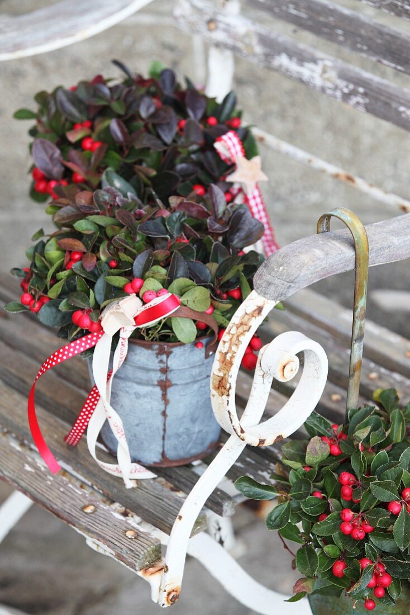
Width of the red gingham checked ribbon located at (252, 195) please. I need it in cm.
Answer:
1.8 centimetres
How far from the red satin ribbon located at (93, 394) is the wooden star ornament located at (248, 173) (cm)?
Answer:
31.6 centimetres
Could you figure out which of the wooden star ornament located at (248, 173) and the white painted metal scroll located at (246, 426) is farther away?
Answer:
The wooden star ornament
